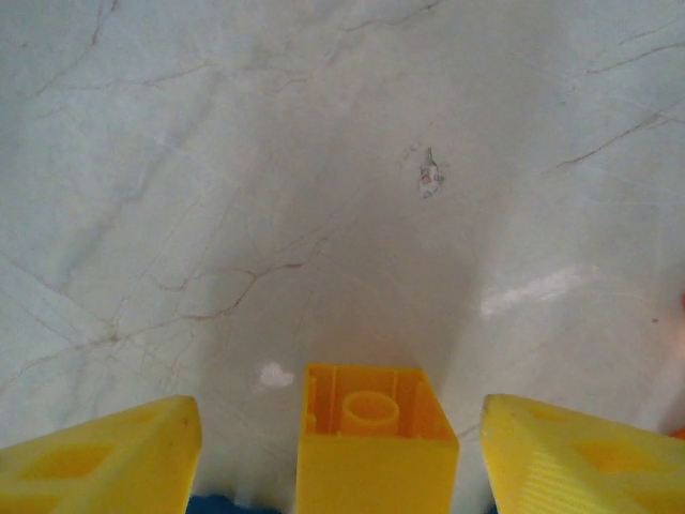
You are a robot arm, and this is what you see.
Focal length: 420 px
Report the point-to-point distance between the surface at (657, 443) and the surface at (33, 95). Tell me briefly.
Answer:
Approximately 14.0 cm.
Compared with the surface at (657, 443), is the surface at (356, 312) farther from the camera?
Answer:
Yes.
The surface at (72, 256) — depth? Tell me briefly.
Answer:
10.2 cm, roughly.
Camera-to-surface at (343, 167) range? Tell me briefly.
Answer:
10.0 cm, roughly.
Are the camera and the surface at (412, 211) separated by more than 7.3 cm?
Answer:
Yes.
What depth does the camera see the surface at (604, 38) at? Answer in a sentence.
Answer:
It's roughly 9.5 cm from the lens.
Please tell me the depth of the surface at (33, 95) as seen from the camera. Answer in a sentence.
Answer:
The depth is 9.4 cm.
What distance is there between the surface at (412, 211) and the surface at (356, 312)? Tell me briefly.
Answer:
Estimated: 2.9 cm.
